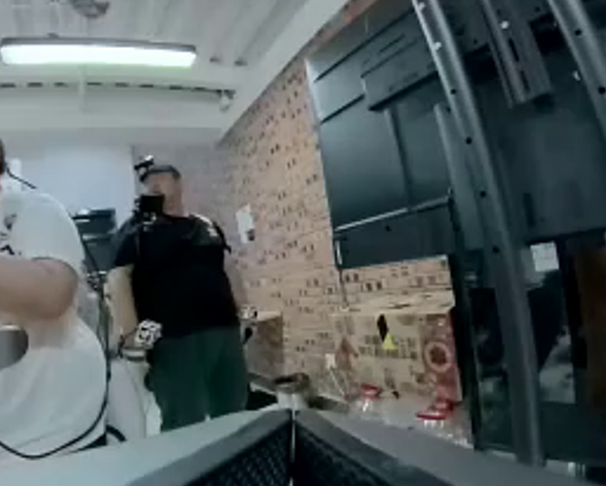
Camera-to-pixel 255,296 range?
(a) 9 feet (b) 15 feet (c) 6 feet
a
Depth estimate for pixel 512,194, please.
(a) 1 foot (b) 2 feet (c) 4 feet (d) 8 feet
b
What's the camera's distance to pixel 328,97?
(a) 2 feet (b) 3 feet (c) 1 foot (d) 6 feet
b
